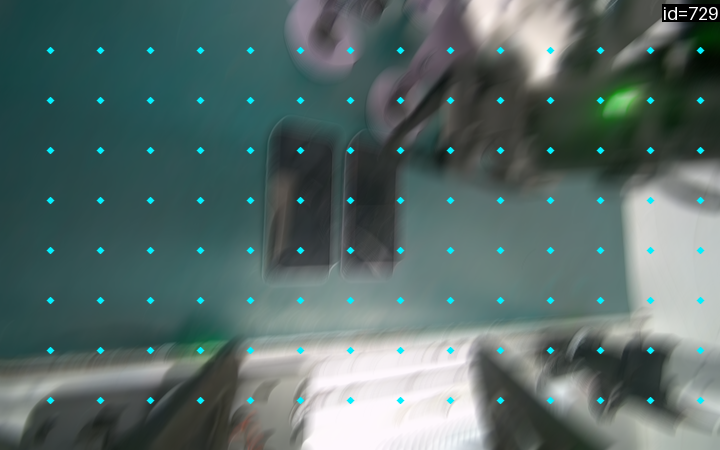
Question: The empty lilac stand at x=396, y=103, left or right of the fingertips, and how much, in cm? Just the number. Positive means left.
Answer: -5.8

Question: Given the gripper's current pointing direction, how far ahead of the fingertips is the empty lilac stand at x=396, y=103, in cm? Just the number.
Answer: 29.3

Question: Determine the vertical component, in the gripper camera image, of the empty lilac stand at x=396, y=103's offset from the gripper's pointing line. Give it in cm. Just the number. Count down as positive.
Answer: -6.3

